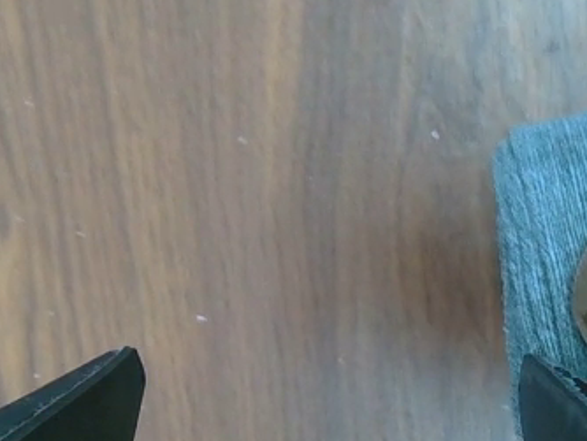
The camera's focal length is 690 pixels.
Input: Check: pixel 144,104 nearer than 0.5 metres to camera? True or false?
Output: true
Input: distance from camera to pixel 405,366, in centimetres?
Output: 19.2 centimetres
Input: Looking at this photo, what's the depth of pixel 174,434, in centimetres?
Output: 23.2 centimetres
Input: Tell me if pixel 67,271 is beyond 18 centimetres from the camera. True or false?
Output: true
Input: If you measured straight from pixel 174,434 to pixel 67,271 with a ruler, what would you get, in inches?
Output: 2.6 inches
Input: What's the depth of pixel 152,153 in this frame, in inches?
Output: 8.7 inches
